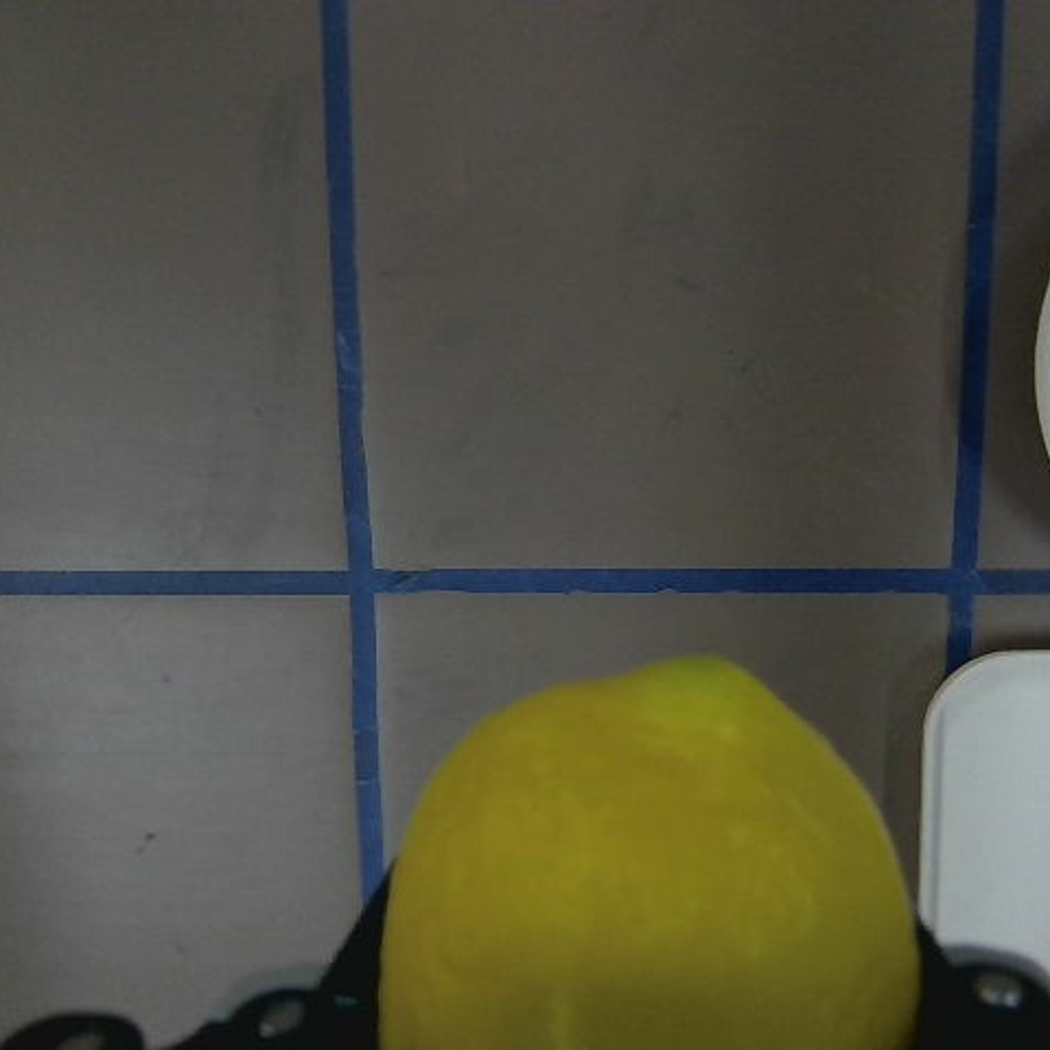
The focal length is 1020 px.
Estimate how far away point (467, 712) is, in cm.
41.5
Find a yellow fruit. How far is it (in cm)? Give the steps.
Position in the image: (644, 862)
Endpoints: (401, 853), (893, 853)
Span in the image = 893 - 401 = 492 px
Physical span ≈ 6.3 cm
Distance = focal length · physical span / span in the image = 1020 · 6.3 / 492 = 13.1 cm
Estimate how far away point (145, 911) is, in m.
0.435
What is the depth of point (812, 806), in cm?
12.9
